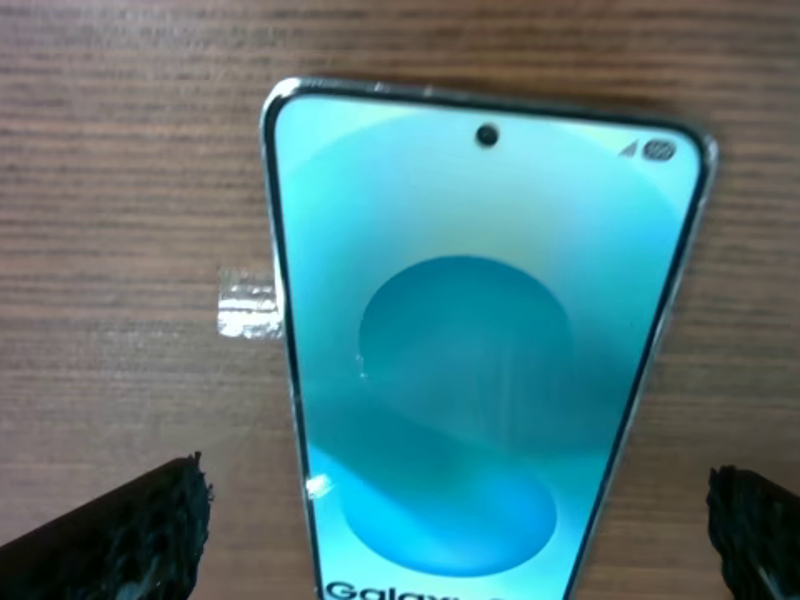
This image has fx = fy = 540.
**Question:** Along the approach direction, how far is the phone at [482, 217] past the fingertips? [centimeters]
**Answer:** Roughly 1.8 centimeters.

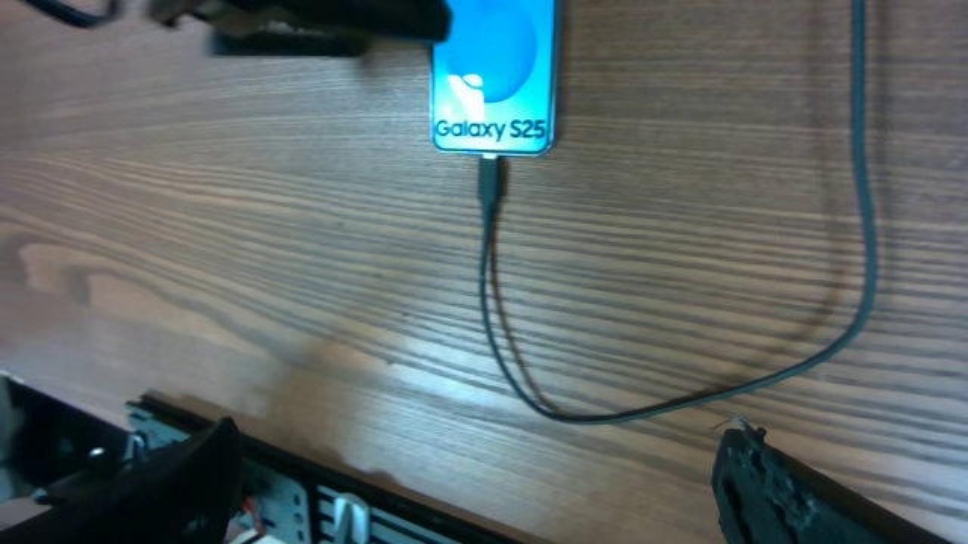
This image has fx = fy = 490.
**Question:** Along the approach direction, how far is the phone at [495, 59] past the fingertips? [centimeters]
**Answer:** Roughly 19.6 centimeters.

